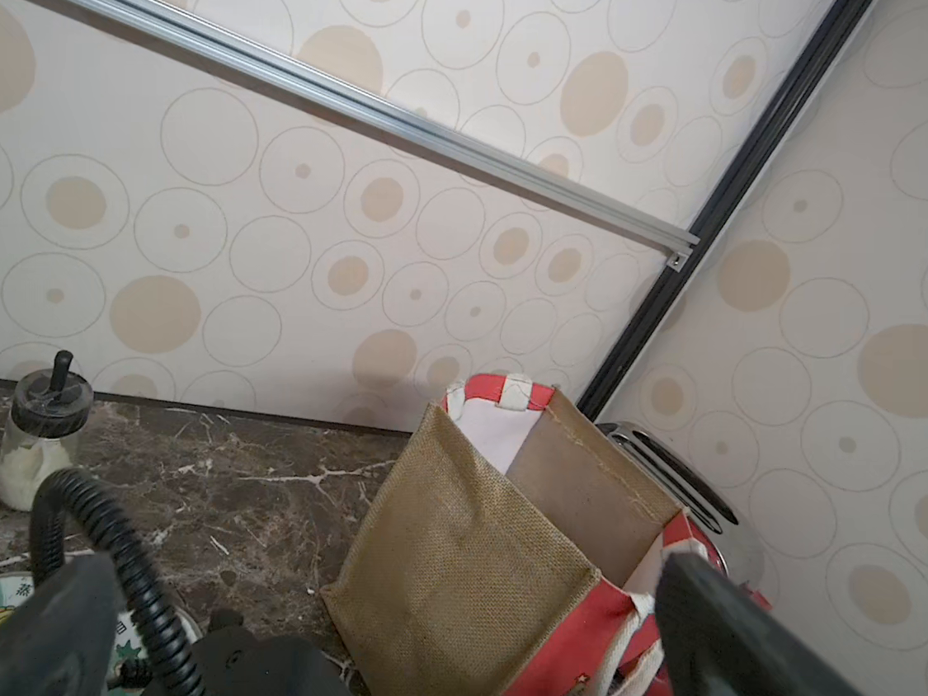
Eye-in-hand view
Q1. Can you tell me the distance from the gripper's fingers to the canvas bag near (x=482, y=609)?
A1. It's 39.8 cm.

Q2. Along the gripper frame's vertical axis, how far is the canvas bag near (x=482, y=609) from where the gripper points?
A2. Move the gripper 32.7 cm down.

